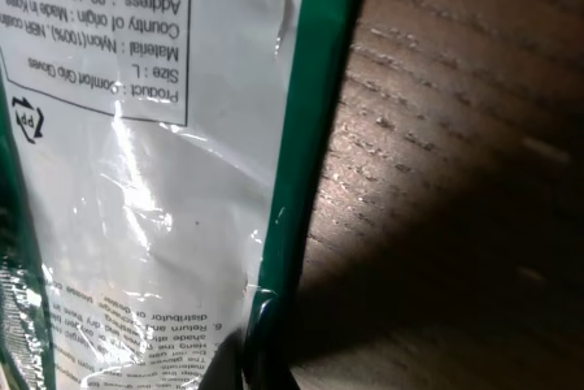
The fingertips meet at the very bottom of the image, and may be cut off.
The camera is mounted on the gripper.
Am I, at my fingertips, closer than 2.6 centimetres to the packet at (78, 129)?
no
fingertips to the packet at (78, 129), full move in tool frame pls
left: 3.3 centimetres, up: 5.2 centimetres, forward: 1.6 centimetres
